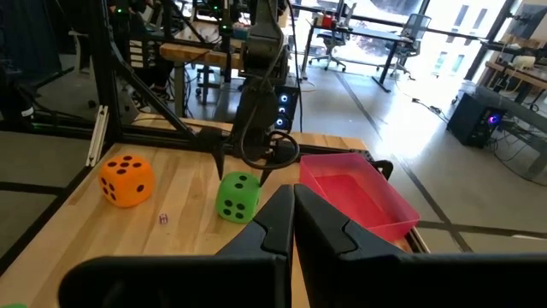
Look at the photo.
Is point column 297, row 236 nearer to the camera than point column 427, row 100, or the other way round? Answer in a sentence.
Between point column 427, row 100 and point column 297, row 236, the lens is nearest to point column 297, row 236.
Give the depth of point column 528, row 211 relative to the camera. In feet, please. Answer in a sentence.
In this image, the depth of point column 528, row 211 is roughly 7.3 feet.
Depth comparison between point column 483, row 101 and point column 474, row 190: which is farther? Answer in a sentence.
Between point column 483, row 101 and point column 474, row 190, the more distant from the lens is point column 483, row 101.
I want to know how far point column 332, row 107 is from the camera. In feet, please. Answer in a sentence.
The camera is separated from point column 332, row 107 by 11.5 feet.
Depth estimate for point column 534, row 166, please. In feet, please. Answer in a sentence.
Point column 534, row 166 lies at roughly 8.9 feet from the camera.
Can you estimate how far point column 332, row 107 is from point column 427, row 100? In feet, please. Answer in a sentence.
The direct distance between point column 427, row 100 and point column 332, row 107 works out to 5.7 feet.
how far is point column 534, row 166 from point column 483, row 101 in real life
In feet, please. Answer in a sentence.
A string stretched from point column 483, row 101 to point column 534, row 166 would measure 2.6 feet.
